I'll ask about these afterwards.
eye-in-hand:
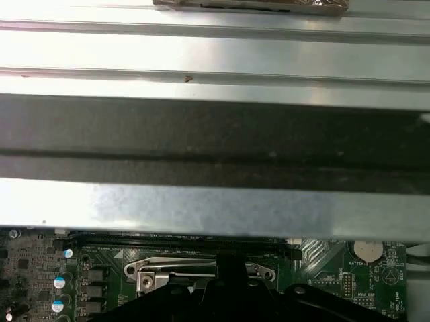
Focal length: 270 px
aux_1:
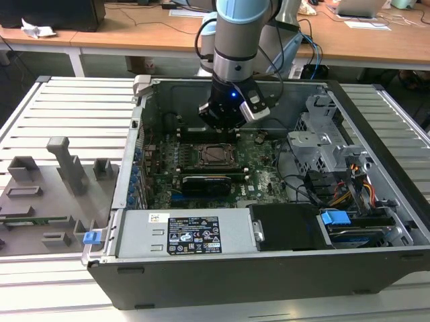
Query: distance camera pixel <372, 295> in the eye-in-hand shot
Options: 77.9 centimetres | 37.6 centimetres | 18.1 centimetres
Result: 18.1 centimetres
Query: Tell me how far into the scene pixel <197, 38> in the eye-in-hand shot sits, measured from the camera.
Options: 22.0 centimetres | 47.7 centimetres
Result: 22.0 centimetres
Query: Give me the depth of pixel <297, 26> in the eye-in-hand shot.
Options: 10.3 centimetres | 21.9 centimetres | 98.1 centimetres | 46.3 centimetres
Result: 21.9 centimetres
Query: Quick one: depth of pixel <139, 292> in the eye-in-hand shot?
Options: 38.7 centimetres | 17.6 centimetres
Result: 17.6 centimetres
